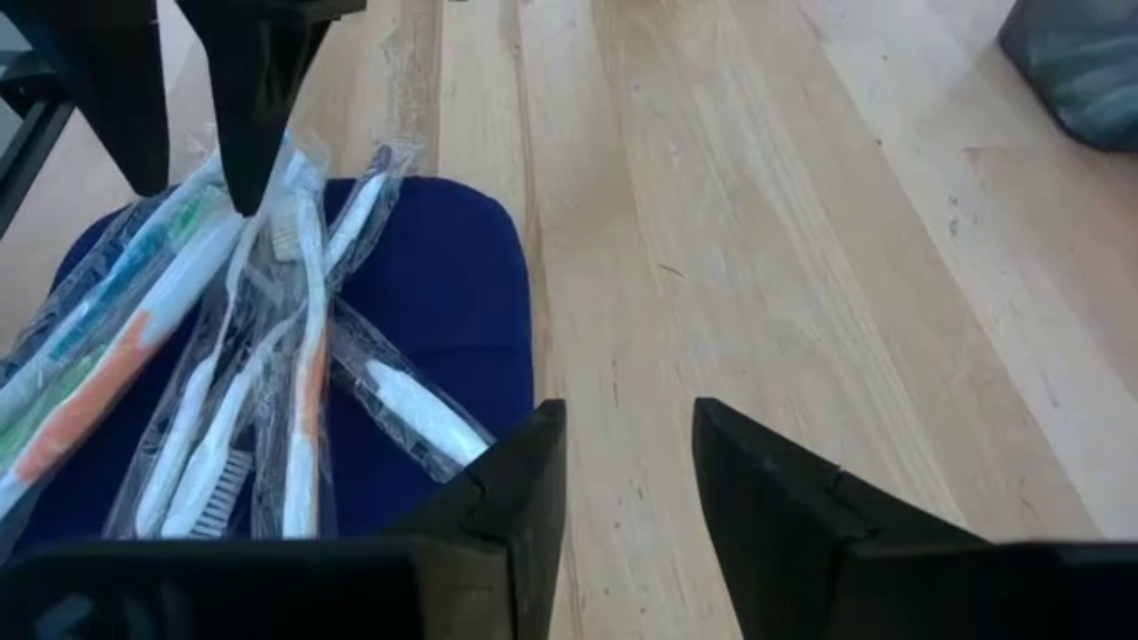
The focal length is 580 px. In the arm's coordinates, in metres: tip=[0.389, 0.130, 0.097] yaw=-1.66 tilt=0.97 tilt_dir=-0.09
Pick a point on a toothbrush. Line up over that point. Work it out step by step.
Toothbrush: pixel (68, 424)
Where the gripper would land: (604, 549)
Offset right in the picture ≈ -0.174 m
Offset up in the picture ≈ 0.032 m
Picture right, in the arm's axes = (cos(yaw), sin(yaw)) = (cos(-1.66), sin(-1.66)) = (-0.089, -0.996)
Picture up, in the arm's axes = (-sin(yaw), cos(yaw)) = (0.996, -0.089)
Move = offset right × picture right + offset up × picture up = -0.174 × (-0.089, -0.996) + 0.032 × (0.996, -0.089) = (0.047, 0.170) m
New position = tip + move = (0.389, 0.130) + (0.047, 0.170) = (0.436, 0.300) m
Length of the move = √(0.047² + 0.170²) = 0.176 m
Lined up before the move (within 0.02 m)? 0.176 ≥ 0.02, so no
